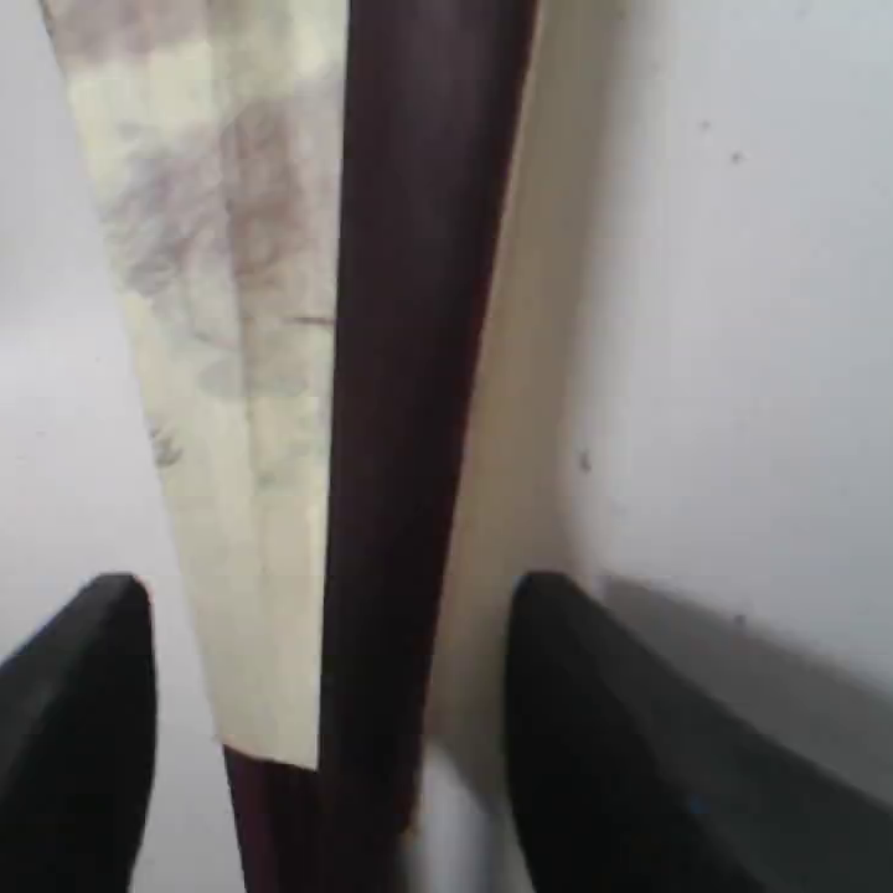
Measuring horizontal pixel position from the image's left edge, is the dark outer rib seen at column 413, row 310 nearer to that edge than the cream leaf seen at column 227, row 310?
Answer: no
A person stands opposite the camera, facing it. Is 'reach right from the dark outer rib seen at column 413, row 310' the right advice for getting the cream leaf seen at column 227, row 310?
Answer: yes
